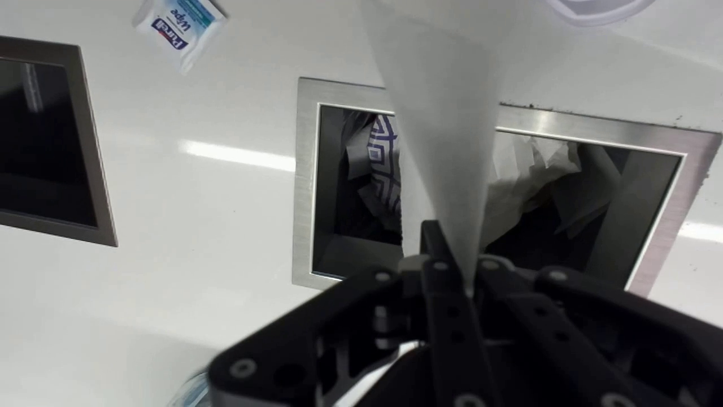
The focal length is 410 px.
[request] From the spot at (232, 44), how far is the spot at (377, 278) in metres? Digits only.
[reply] 0.255
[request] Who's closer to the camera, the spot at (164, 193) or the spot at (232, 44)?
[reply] spot at (232, 44)
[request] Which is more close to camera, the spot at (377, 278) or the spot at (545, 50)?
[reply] spot at (377, 278)
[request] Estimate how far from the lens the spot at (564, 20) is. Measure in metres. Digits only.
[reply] 0.257
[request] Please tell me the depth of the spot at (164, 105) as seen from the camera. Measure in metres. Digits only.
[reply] 0.338
